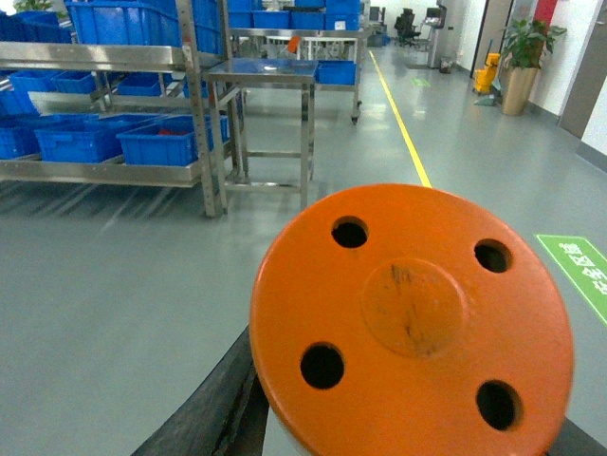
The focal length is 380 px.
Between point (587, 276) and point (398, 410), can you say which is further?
point (587, 276)

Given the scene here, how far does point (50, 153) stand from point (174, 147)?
2.235ft

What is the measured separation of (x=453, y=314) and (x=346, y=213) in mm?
31

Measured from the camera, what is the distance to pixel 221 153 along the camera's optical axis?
82.01 inches

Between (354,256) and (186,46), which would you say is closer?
(354,256)

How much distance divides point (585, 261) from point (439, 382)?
230.0 centimetres

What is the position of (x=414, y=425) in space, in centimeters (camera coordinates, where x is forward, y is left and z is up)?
(7.0, -1.9, -3.5)

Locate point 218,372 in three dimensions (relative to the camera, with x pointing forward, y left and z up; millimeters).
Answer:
(79, 19, -28)

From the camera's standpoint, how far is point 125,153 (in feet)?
6.326

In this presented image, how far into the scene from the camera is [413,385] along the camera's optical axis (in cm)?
7.4

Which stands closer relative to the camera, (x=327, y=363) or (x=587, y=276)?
(x=327, y=363)

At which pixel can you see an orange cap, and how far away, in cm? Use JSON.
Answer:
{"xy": [413, 324], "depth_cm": 7.9}

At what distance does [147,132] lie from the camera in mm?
2188

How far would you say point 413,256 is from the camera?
3.31 inches

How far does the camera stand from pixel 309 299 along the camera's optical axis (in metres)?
0.081

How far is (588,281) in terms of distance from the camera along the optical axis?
1.776 metres

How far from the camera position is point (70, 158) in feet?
6.504

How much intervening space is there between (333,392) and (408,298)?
25 millimetres
